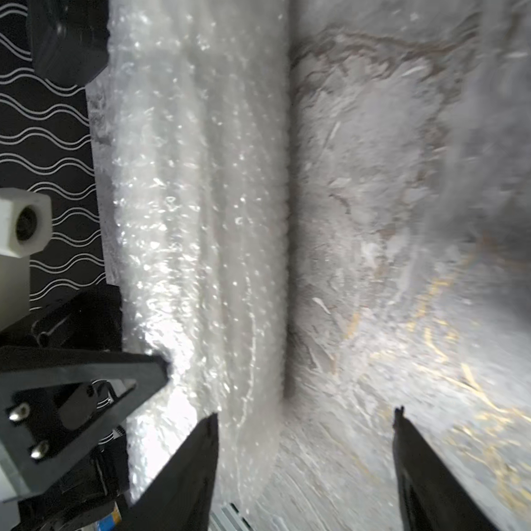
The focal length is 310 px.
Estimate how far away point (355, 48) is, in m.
0.151
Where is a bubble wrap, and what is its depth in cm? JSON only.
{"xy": [199, 68], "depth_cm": 13.9}
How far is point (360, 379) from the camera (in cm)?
17.6
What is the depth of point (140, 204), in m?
0.151
